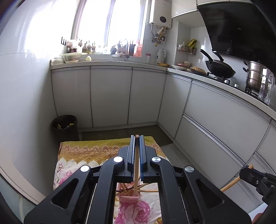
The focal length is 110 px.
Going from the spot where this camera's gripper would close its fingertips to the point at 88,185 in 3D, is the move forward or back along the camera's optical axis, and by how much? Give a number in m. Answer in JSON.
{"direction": "back", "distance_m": 0.075}

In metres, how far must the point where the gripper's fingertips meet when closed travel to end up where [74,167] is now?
0.47

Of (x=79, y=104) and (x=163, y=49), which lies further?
(x=163, y=49)

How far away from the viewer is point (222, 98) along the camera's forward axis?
544 millimetres

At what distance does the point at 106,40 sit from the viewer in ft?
4.09

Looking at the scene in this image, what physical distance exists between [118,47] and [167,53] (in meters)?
0.73

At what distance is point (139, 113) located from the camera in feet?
4.02

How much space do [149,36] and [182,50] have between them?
0.54 metres

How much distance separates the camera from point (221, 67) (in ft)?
2.05

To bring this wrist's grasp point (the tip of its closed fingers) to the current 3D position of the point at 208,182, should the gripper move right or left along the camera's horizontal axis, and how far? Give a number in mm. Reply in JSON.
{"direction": "right", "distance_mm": 46}

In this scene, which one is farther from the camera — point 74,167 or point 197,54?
point 197,54

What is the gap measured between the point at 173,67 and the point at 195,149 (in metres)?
1.01

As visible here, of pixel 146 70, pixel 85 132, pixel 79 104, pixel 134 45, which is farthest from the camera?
pixel 134 45

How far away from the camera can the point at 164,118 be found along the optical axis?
1225 millimetres

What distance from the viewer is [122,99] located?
42.00 inches

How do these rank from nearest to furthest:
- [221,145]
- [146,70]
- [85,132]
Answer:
[221,145] → [146,70] → [85,132]

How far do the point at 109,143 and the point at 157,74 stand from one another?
2.760 ft

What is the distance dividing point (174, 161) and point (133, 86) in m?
0.84

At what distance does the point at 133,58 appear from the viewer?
4.564 ft

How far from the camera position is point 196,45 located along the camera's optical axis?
1.15m

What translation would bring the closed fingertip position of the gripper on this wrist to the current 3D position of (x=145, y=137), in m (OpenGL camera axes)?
(0.048, -0.130, -0.571)

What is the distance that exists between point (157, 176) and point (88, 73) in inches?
38.38

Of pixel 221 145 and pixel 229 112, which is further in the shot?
pixel 221 145

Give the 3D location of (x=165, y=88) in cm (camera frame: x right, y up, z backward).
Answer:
(30.8, 27.7, -116.0)

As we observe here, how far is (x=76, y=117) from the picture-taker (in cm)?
96.3

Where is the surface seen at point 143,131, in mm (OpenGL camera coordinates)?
(66, -230, -1285)

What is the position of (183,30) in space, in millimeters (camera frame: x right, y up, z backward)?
(674, 1226, -1121)
